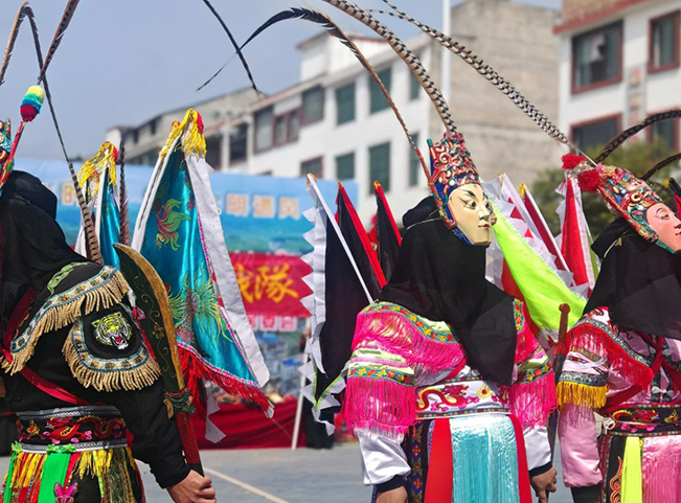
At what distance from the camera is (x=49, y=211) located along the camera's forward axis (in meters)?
3.23

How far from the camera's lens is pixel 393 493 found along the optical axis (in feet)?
10.7

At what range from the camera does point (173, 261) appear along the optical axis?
3.87 m

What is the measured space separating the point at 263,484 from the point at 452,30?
2316cm

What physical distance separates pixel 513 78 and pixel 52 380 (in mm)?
28971

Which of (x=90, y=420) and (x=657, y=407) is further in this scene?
(x=657, y=407)

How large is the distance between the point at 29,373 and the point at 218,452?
975 cm

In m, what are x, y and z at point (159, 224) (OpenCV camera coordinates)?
(-0.69, -0.10, 3.96)

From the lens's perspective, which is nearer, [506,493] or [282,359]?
[506,493]

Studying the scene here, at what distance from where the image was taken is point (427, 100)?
29.2m

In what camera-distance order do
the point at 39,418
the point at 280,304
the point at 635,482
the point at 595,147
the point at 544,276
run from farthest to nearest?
the point at 595,147 > the point at 280,304 > the point at 544,276 > the point at 635,482 > the point at 39,418

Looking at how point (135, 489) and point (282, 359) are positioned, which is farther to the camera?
point (282, 359)

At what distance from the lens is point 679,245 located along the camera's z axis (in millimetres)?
3959

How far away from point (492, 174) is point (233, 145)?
48.3 feet

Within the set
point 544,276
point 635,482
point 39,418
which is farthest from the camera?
point 544,276

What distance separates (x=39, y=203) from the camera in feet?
10.5

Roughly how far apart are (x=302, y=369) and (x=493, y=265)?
1.19m

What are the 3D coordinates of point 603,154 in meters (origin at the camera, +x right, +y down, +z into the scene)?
(1.20, -0.44, 4.75)

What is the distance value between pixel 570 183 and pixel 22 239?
3.73 meters

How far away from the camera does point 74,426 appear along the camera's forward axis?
3159 mm

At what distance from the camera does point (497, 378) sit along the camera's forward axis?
344 centimetres

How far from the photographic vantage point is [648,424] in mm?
3982

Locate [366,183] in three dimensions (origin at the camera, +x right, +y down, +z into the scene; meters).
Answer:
(0.83, -2.17, 33.22)
